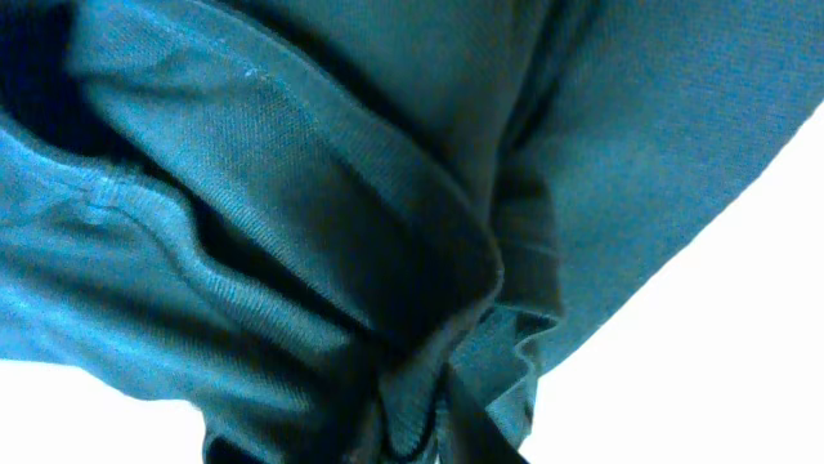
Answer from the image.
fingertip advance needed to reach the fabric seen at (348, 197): 2 cm
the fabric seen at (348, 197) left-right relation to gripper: Left
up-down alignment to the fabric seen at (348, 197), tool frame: Up 4 cm
